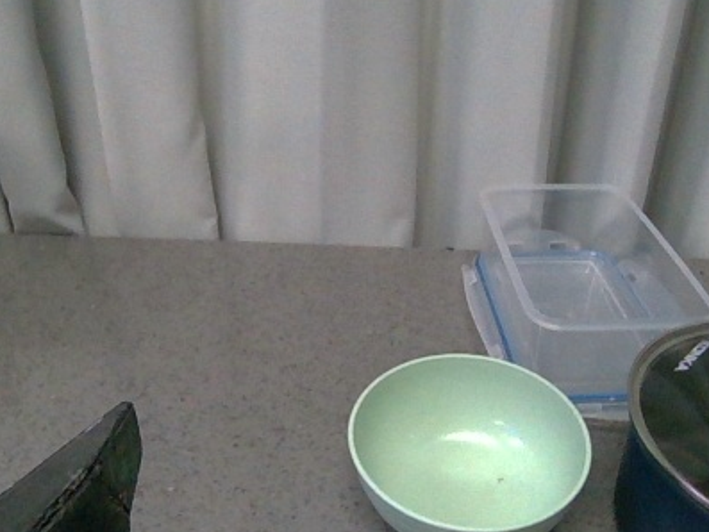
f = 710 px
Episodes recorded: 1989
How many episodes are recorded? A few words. 1989 episodes
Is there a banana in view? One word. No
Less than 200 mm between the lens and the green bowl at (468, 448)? No.
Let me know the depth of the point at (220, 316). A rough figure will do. ~587 mm.
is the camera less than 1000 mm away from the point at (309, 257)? Yes.
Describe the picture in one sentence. A pale green bowl, a clear plastic container and a dark blue pot with a glass lid sit on a speckled grey surface in front of a light curtain.
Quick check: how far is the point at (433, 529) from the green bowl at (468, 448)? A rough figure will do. ~103 mm.
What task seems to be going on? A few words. Handling kitchenware on a table
